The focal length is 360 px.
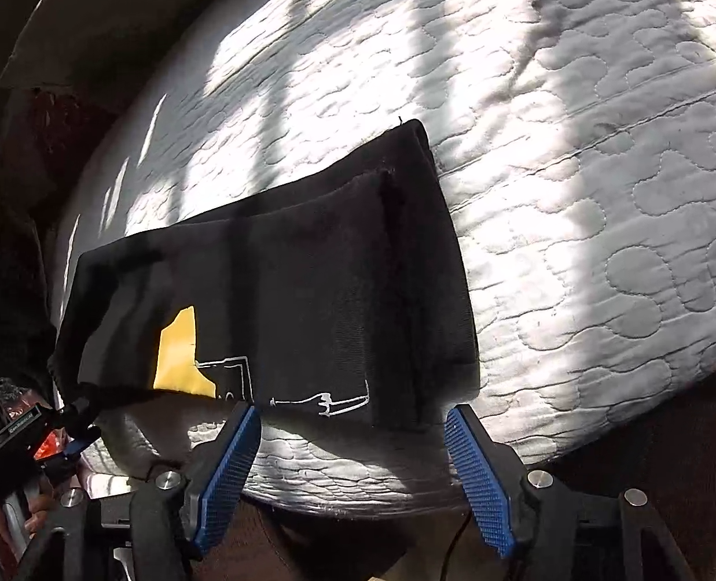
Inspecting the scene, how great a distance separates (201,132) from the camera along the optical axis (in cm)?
25.1

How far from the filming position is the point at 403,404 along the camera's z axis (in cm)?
13.2

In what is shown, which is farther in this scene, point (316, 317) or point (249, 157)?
point (249, 157)

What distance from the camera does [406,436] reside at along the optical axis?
15.2 centimetres

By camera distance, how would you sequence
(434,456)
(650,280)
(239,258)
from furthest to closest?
(239,258) > (434,456) > (650,280)

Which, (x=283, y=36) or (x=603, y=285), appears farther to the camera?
(x=283, y=36)

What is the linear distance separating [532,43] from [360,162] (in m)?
0.10

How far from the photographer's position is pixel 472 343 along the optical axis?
122 millimetres

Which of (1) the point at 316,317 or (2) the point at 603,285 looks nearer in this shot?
(2) the point at 603,285

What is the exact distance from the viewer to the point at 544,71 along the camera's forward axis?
0.386 ft

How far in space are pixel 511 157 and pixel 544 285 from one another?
52mm

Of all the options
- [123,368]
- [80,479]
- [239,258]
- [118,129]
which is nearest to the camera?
[239,258]

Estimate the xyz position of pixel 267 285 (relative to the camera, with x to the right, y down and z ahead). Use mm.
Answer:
(-47, -3, 179)

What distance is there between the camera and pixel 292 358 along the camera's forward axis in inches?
6.56

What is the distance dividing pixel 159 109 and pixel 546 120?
14.67 inches

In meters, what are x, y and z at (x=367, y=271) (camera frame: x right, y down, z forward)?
(0.004, -0.007, 0.138)

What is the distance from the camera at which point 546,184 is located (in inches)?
4.62

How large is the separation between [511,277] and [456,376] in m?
0.04

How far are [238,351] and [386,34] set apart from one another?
0.20m

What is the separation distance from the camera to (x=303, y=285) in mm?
166

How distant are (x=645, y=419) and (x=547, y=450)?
0.136 feet

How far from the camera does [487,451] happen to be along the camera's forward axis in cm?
8.2

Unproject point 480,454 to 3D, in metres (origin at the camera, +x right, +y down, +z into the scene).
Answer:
(0.032, 0.042, 0.081)
